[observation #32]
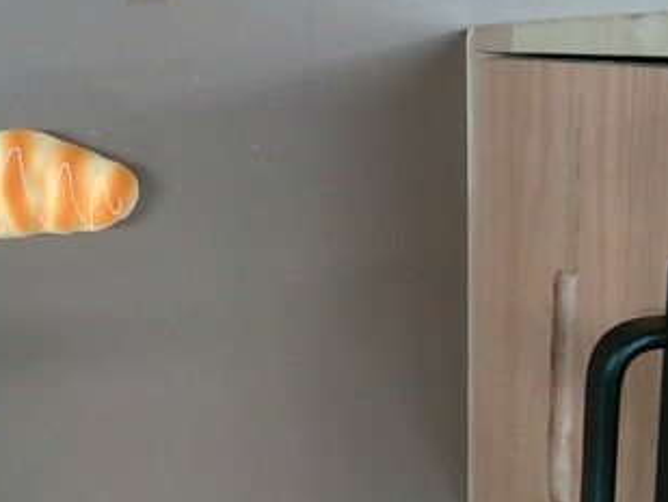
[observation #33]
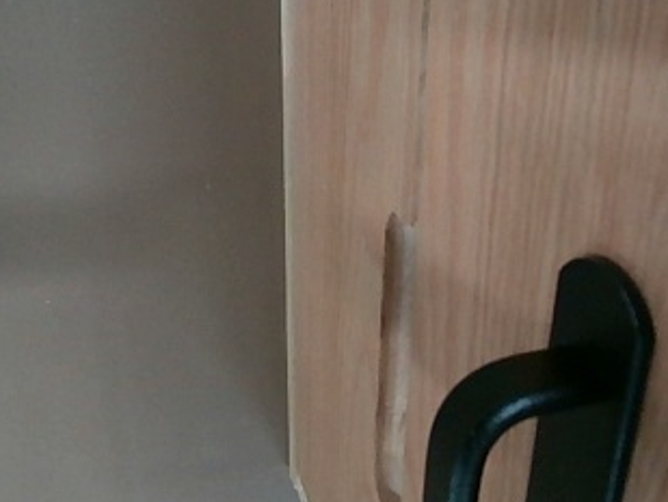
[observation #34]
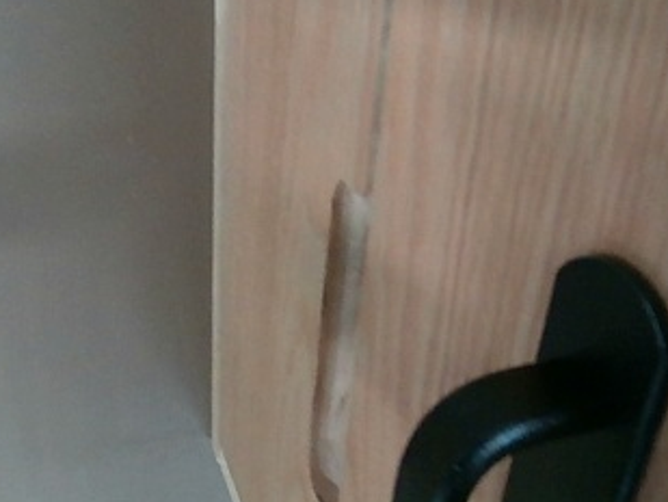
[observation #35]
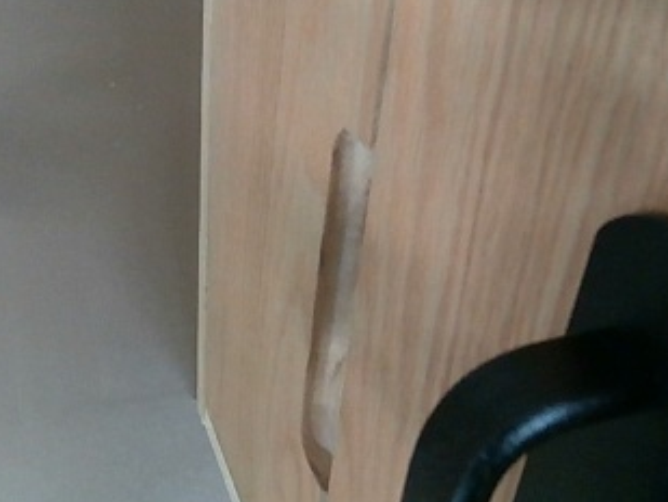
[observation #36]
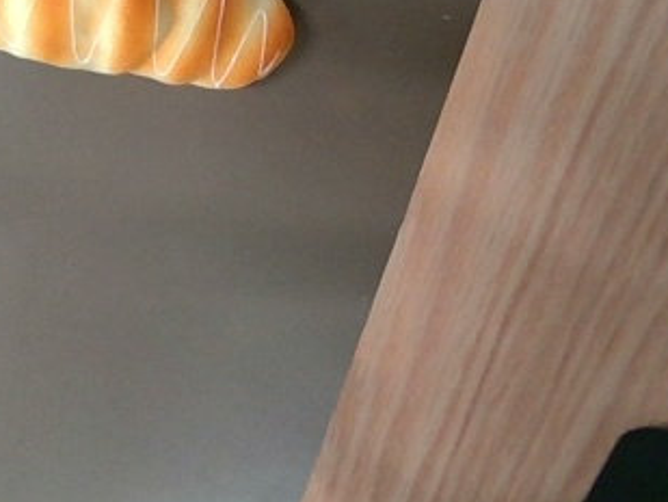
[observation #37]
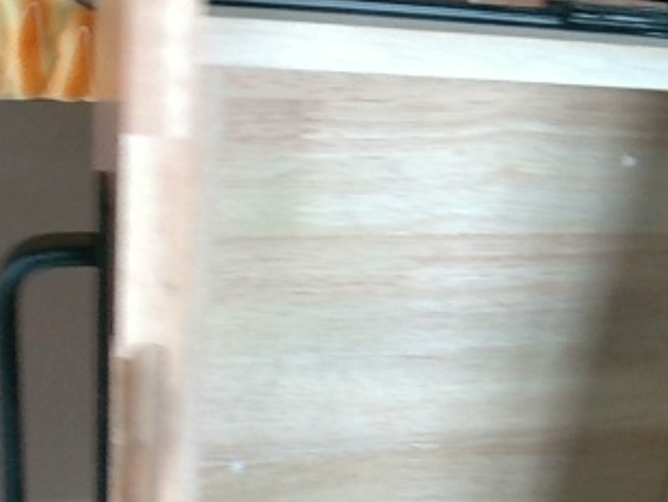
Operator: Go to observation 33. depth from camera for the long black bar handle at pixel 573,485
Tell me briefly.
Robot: Its depth is about 0.18 metres.
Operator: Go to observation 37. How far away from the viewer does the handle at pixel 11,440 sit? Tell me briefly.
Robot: Roughly 0.27 metres.
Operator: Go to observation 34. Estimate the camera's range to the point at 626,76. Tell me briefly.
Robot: I'd say 0.14 metres.
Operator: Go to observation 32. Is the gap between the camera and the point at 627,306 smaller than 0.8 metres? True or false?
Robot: True.
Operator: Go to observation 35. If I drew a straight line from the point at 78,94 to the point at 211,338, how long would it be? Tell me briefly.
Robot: ~0.13 metres
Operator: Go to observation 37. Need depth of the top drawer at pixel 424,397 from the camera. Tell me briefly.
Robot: The top drawer at pixel 424,397 sits about 0.37 metres away.
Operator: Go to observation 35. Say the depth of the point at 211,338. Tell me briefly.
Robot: The depth is 0.40 metres.
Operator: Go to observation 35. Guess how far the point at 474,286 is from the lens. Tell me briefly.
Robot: 0.18 metres.
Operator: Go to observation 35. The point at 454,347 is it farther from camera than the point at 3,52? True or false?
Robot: False.
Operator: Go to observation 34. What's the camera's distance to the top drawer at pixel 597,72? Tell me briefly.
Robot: 0.14 metres or so.
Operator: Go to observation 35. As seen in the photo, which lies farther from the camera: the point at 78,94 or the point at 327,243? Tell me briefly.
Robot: Farther: the point at 78,94
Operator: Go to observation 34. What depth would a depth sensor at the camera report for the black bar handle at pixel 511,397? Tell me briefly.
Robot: That's 0.14 metres.
